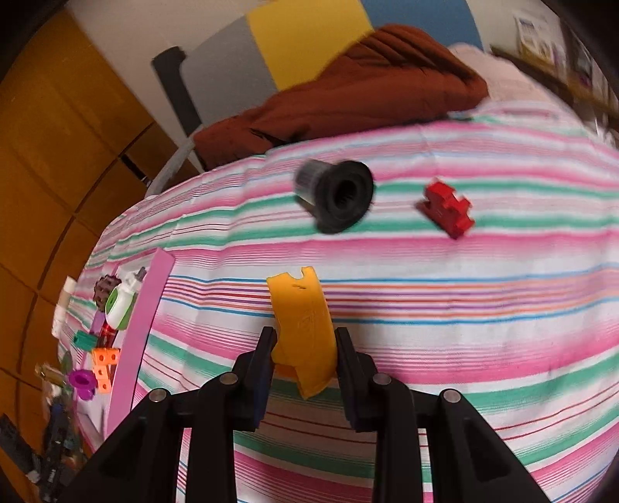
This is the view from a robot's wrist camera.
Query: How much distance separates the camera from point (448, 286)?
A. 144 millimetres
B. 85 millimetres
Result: A. 144 millimetres
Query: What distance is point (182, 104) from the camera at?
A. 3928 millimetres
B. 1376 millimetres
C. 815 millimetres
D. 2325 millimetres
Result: C. 815 millimetres
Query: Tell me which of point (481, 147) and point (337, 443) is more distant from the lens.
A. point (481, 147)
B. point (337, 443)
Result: A. point (481, 147)
